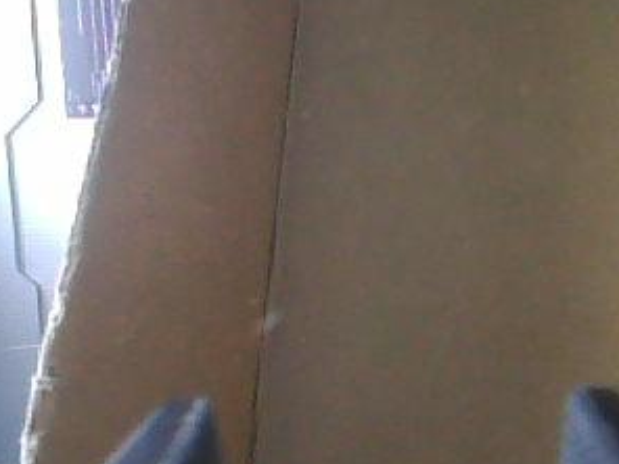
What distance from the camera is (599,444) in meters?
0.100

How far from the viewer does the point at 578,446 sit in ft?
0.349

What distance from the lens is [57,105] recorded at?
15.027ft

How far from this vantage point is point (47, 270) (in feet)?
15.619

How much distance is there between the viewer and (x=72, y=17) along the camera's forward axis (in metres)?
4.479

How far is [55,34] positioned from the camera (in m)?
4.501

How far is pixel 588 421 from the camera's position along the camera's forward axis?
106 mm
